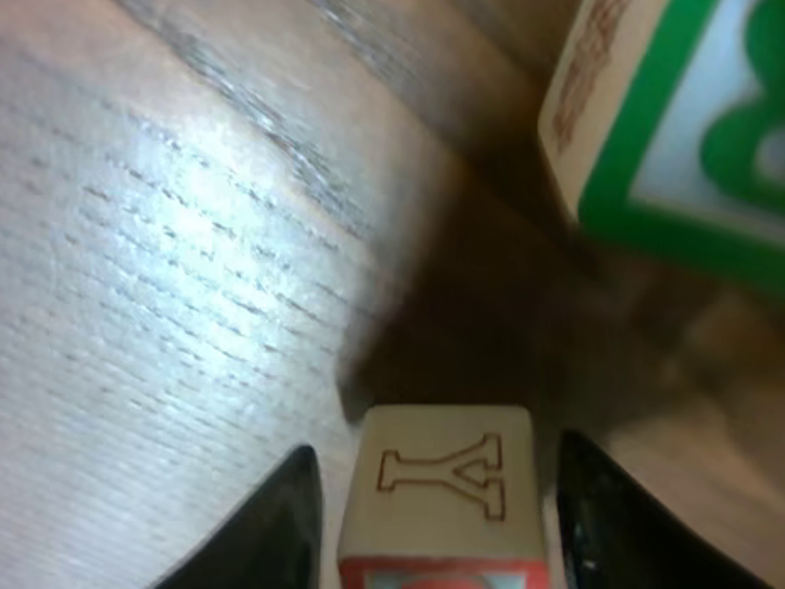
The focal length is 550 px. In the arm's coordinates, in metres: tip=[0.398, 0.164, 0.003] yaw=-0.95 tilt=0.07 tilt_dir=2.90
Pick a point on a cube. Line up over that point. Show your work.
Cube: at (441, 523)
Going straight down, the gripper lands at: (422, 483)
Gap right in the image ≈ 0.004 m
Gap up in the image ≈ 0.008 m, ignoring height (the point only appears below the landing spot because of the viewpoint)
Image right, in the arm's axes = (cos(yaw), sin(yaw)) = (cos(-0.95), sin(-0.95)) = (0.582, -0.813)
Image up, in the arm's axes = (-sin(yaw), cos(yaw)) = (0.813, 0.582)
Move = gap right × image right + gap up × image up = 0.004 × (0.582, -0.813) + 0.008 × (0.813, 0.582) = (0.009, 0.001) m
New position = tip + move = (0.398, 0.164) + (0.009, 0.001) = (0.407, 0.165) m
Length of the move = √(0.009² + 0.001²) = 0.009 m
Lined up before moving (within 0.02 m)? 0.009 < 0.02, so yes
